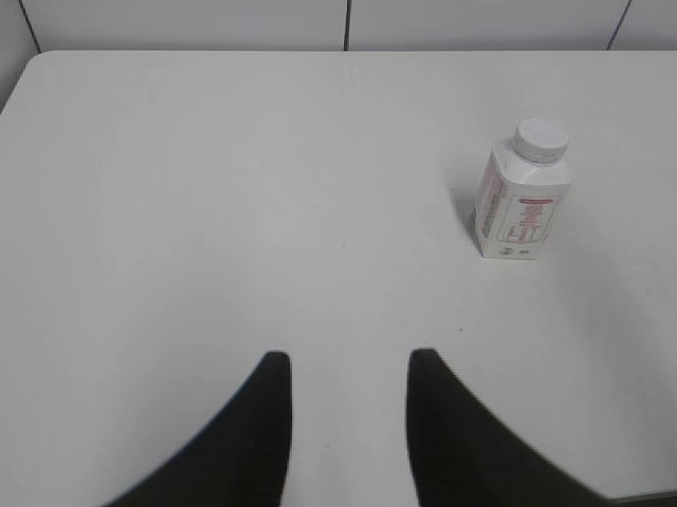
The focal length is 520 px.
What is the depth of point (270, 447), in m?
0.091
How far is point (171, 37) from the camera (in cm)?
62.0
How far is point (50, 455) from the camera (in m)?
0.296
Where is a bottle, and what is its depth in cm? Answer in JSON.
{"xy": [527, 179], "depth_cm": 36.3}
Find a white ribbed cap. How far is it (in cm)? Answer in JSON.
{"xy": [540, 142], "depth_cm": 35.8}
